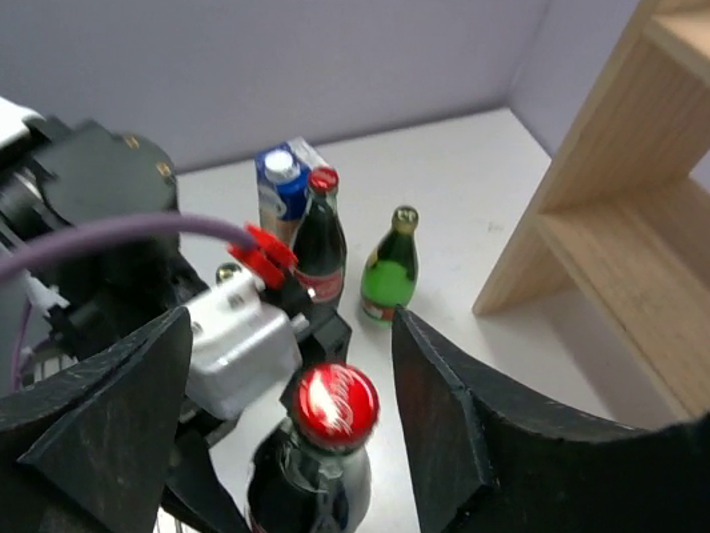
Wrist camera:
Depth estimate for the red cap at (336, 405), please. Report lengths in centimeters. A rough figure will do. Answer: Its depth is about 16 cm.
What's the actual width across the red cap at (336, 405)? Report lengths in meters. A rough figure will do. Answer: Just about 0.03 m.
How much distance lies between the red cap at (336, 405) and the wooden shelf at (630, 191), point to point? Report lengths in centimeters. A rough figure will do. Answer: Approximately 53 cm.
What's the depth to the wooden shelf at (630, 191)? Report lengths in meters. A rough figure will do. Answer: It's roughly 0.56 m from the lens.
